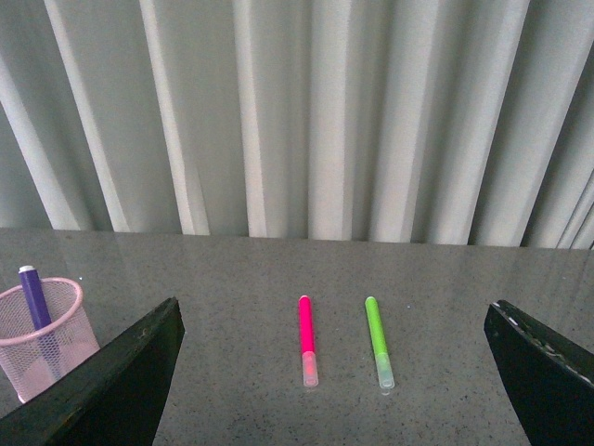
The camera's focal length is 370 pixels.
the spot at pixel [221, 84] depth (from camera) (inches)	22.3
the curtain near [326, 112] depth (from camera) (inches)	21.5
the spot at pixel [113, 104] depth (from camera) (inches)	22.2
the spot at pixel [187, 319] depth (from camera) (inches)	19.0
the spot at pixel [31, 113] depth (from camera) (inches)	22.1
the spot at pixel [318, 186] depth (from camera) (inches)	24.1
